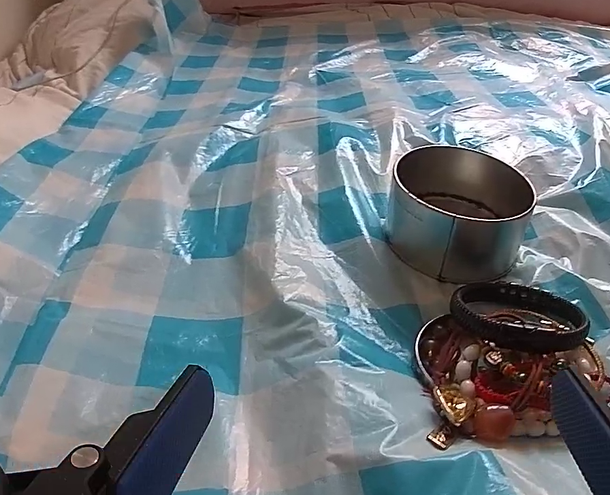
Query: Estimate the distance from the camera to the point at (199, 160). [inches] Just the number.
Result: 14.9
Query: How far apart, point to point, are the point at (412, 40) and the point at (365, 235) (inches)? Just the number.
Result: 21.9
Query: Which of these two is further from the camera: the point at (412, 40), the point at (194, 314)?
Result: point at (412, 40)
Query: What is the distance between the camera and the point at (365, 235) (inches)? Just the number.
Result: 11.3
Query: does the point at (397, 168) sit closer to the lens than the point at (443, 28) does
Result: Yes
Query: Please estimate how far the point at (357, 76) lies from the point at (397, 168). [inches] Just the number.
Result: 13.1
